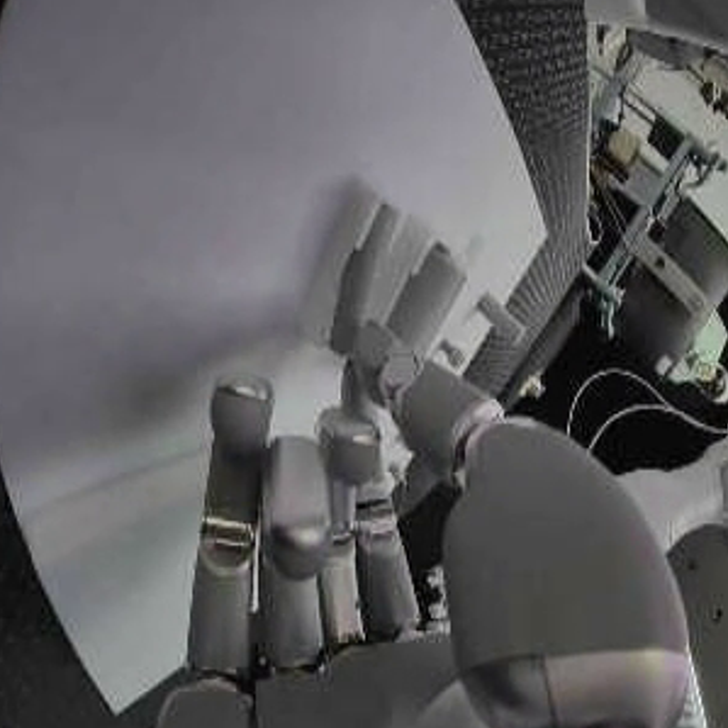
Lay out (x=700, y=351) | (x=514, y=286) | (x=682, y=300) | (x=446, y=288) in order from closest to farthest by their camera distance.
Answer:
(x=446, y=288), (x=514, y=286), (x=682, y=300), (x=700, y=351)

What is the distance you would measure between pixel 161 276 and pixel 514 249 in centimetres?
27.0

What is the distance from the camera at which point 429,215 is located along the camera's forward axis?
0.159 meters

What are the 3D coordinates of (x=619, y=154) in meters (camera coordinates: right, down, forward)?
(0.982, -0.752, 0.999)

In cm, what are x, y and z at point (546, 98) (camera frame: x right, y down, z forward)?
(10.8, -14.4, 17.0)

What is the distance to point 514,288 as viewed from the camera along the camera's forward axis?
1.135ft

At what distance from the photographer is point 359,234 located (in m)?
0.127

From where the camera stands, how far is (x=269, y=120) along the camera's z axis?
8.5 cm

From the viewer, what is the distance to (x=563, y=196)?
0.293 metres

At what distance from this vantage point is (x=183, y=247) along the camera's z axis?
0.288 feet

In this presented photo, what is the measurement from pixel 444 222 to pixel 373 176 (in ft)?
0.208

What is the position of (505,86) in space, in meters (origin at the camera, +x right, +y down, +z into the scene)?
(0.066, -0.119, 0.141)

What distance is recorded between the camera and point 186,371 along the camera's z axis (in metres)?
0.109

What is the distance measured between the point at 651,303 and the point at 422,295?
1.317m

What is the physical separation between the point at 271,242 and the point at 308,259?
0.019 metres

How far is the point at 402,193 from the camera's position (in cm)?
13.9

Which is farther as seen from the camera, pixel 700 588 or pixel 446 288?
pixel 700 588

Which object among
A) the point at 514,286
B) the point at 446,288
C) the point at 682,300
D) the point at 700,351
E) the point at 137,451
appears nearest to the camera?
the point at 137,451

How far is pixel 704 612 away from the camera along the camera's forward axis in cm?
111.3

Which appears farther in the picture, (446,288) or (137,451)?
(446,288)

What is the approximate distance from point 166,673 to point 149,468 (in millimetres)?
200

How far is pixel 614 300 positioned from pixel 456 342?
109.6 cm

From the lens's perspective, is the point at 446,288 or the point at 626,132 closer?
the point at 446,288
